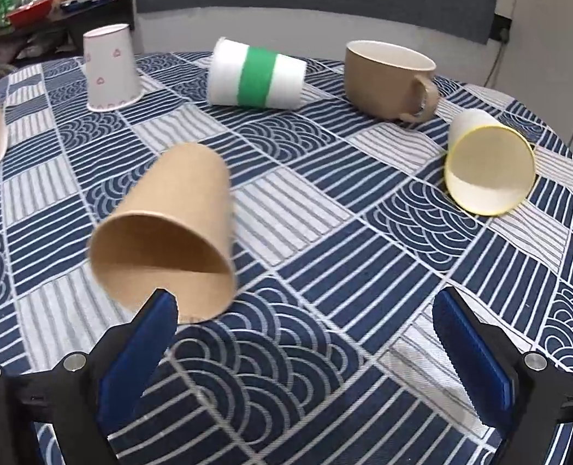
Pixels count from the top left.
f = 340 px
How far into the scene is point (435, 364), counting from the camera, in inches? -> 6.0
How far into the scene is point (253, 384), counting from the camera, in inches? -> 5.7
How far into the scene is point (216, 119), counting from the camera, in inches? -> 12.4
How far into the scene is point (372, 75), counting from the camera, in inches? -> 11.6
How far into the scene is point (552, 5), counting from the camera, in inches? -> 20.2
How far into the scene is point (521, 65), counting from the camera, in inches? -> 28.2
